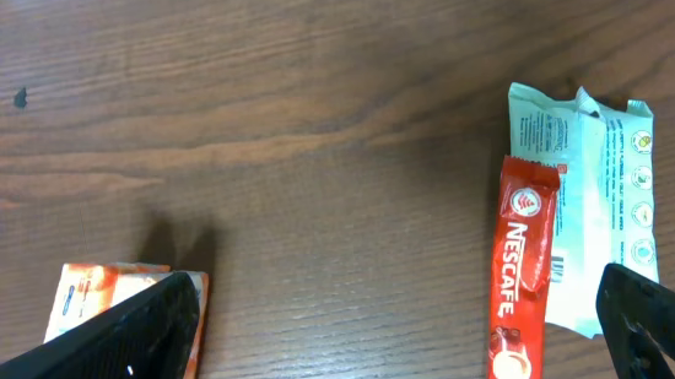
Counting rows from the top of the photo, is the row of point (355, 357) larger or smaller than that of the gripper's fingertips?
Larger
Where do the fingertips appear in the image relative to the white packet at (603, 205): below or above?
Below
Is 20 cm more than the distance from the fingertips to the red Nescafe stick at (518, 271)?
Yes
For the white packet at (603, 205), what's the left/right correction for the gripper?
Right: 11.0 cm
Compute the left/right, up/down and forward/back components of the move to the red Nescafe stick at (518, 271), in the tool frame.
Right: 6.4 cm, down: 6.3 cm, forward: 8.6 cm
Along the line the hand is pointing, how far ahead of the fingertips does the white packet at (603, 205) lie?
Approx. 10.6 cm
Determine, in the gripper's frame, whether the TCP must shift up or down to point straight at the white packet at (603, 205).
Down
